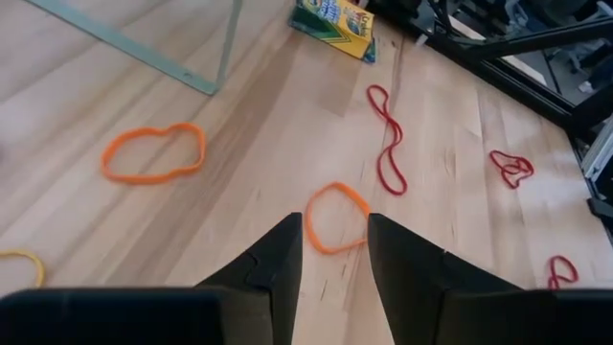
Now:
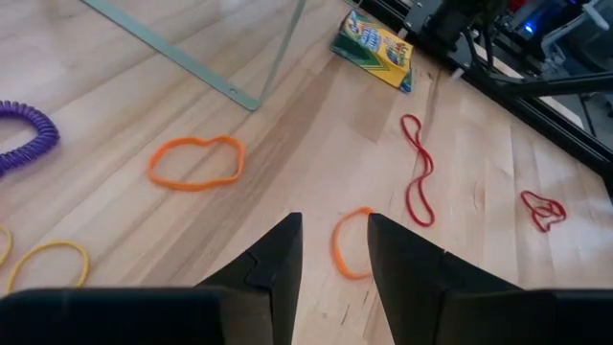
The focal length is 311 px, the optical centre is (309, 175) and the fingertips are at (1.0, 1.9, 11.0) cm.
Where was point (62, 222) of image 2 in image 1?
[9, 231]
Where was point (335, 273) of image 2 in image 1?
[310, 250]
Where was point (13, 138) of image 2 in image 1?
out of view
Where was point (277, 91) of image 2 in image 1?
[236, 72]
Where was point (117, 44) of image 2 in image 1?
[52, 34]
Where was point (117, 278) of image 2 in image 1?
[78, 282]
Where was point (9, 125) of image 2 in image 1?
out of view
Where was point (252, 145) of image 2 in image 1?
[213, 130]
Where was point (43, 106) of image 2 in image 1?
out of view
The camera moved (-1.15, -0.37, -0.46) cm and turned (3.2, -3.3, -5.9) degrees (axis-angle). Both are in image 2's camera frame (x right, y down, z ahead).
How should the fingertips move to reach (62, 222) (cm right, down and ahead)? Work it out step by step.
In image 1: (9, 231)
Lens distortion: small
Corrected for the turn = (9, 231) rotated by (-3.2, 3.3, 5.9) degrees = (35, 217)
Disparity in x = 35 − 62 = -27 px
Pixels from centre = 35 − 309 = -274 px
Depth = (focal length × move right − pixels from centre × move ahead) / disparity = (311 × (-1.15) − (-274) × (-0.46)) / (-27) = (-357.65 − 126.04) / (-27) = -483.69 / (-27) = 17.9 cm
Right of the camera ≈ -14.4 cm
Down from the camera ≈ 2.8 cm
Offset = (right, down, depth) − fingertips = (-14.4, 2.8, 17.9) − (1.0, 1.9, 11.0) = (-15.4, 0.9, 6.9) cm
Between the fingers? no
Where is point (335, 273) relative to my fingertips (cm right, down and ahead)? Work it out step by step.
In image 1: (310, 250)
Lens distortion: small
Corrected for the turn = (310, 250) rotated by (-3.2, 3.3, 5.9) degrees = (319, 269)
Disparity in x = 319 − 335 = -16 px
Pixels from centre = 319 − 309 = 10 px
Depth = (focal length × move right − pixels from centre × move ahead) / disparity = (311 × (-1.15) − 10 × (-0.46)) / (-16) = (-357.65 − (-4.6)) / (-16) = -353.05 / (-16) = 22.1 cm
Right of the camera = (x − centre x) × depth / focal length = (335 − 309) × 22.1 / 311 = 1.8 cm
Down from the camera = (y − centre y) × depth / focal length = (273 − 175) × 22.1 / 311 = 7.0 cm
Offset = (right, down, depth) − fingertips = (1.8, 7.0, 22.1) − (1.0, 1.9, 11.0) = (0.8, 5.1, 11.1) cm
Between the fingers? no
